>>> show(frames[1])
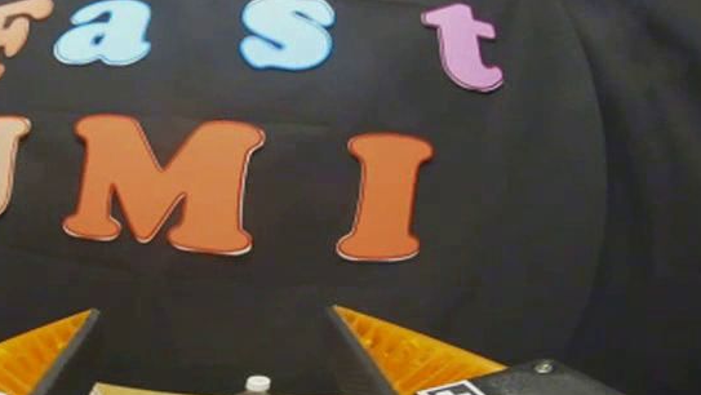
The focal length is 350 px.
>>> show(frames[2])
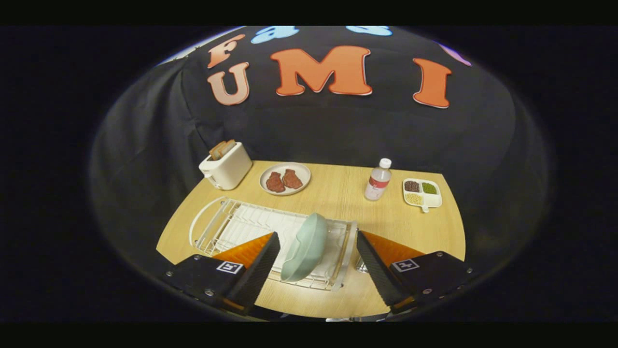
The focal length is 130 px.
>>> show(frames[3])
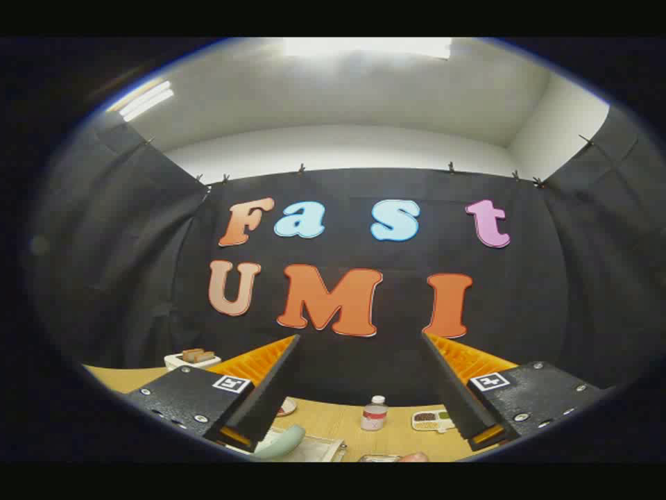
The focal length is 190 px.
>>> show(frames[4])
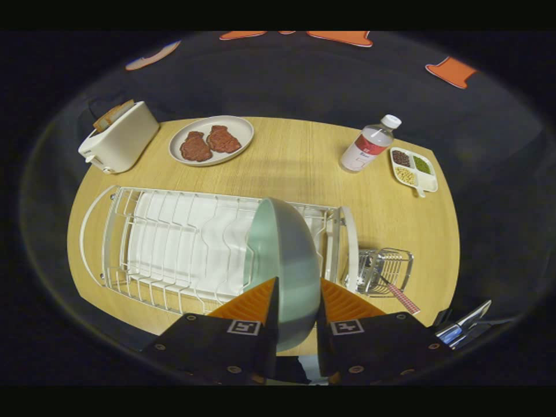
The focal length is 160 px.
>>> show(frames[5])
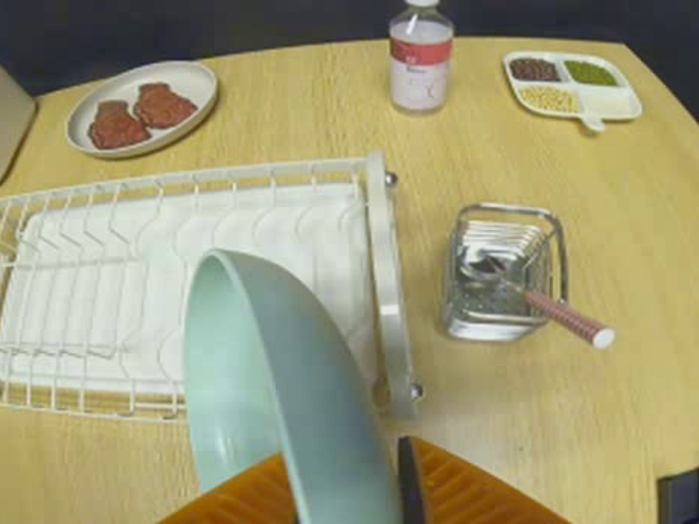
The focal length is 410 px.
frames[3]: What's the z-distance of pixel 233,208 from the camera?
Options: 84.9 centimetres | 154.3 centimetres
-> 84.9 centimetres
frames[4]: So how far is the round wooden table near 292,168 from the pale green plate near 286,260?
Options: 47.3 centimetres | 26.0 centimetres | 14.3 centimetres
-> 26.0 centimetres
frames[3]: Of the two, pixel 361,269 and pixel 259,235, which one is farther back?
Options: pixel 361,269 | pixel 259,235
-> pixel 259,235
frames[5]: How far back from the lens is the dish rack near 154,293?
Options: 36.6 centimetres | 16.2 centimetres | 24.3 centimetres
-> 36.6 centimetres
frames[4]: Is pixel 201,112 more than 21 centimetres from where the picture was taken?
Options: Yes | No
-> Yes
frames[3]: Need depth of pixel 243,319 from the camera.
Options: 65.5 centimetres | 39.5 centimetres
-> 65.5 centimetres
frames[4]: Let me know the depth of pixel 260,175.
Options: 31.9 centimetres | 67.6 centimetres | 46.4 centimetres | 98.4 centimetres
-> 31.9 centimetres
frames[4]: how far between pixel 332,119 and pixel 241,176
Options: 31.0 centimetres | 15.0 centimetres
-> 31.0 centimetres
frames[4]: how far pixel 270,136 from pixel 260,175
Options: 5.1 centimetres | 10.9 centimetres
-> 10.9 centimetres
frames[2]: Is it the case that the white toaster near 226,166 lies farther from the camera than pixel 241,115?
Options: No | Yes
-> No
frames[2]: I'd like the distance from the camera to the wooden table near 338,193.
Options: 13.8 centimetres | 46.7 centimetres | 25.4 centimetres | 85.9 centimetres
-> 46.7 centimetres
